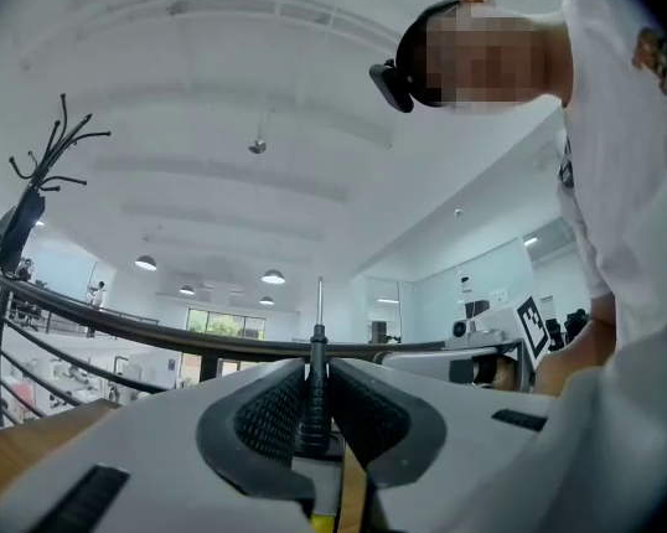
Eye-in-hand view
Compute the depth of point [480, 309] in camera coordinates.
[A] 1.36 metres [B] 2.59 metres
[A]
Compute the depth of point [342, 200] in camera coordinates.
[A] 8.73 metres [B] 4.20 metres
[B]
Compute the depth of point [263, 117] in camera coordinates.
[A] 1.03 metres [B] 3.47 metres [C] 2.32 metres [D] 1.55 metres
[C]
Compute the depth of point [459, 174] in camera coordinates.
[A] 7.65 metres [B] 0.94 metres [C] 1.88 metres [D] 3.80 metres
[C]
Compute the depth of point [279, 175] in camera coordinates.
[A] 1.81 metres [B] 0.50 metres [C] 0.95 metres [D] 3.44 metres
[D]
